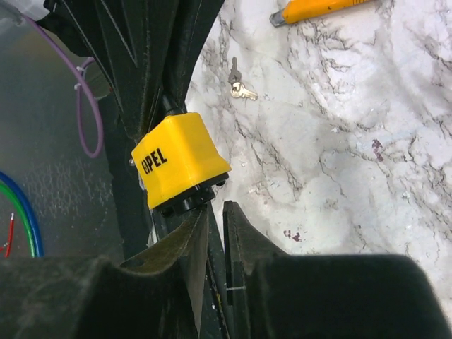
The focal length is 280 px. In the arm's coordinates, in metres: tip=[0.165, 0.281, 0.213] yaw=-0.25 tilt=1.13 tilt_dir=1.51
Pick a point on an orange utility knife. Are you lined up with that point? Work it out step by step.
Orange utility knife: pixel (299, 12)
Spot straight below the gripper: (217, 207)
Offset right in the picture: about 0.038 m
Offset up in the picture: about 0.254 m
Picture right, in the arm's axes = (cos(yaw), sin(yaw)) = (cos(-0.25), sin(-0.25)) = (0.969, -0.247)
Picture up, in the arm's axes = (-sin(yaw), cos(yaw)) = (0.247, 0.969)
Move = offset right * picture right + offset up * picture up = 0.038 * (0.969, -0.247) + 0.254 * (0.247, 0.969) = (0.100, 0.237) m
New position = tip + move = (0.165, 0.281) + (0.100, 0.237) = (0.265, 0.518) m
Distance to move = sqrt(0.100^2 + 0.237^2) = 0.257 m
Lined up (within 0.02 m)? 0.257 >= 0.02, so no
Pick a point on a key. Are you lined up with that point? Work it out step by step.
Key: pixel (239, 91)
Spot straight below the gripper: (217, 207)
Offset right in the picture: about -0.051 m, ignoring height (the point only appears right of the landing spot because of the viewpoint)
Offset up in the picture: about 0.175 m
Picture right, in the arm's axes = (cos(yaw), sin(yaw)) = (cos(-0.25), sin(-0.25)) = (0.969, -0.247)
Picture up, in the arm's axes = (-sin(yaw), cos(yaw)) = (0.247, 0.969)
Move = offset right * picture right + offset up * picture up = -0.051 * (0.969, -0.247) + 0.175 * (0.247, 0.969) = (-0.006, 0.182) m
New position = tip + move = (0.165, 0.281) + (-0.006, 0.182) = (0.159, 0.463) m
Distance to move = sqrt((-0.006)^2 + 0.182^2) = 0.182 m
Lined up (within 0.02 m)? 0.182 >= 0.02, so no
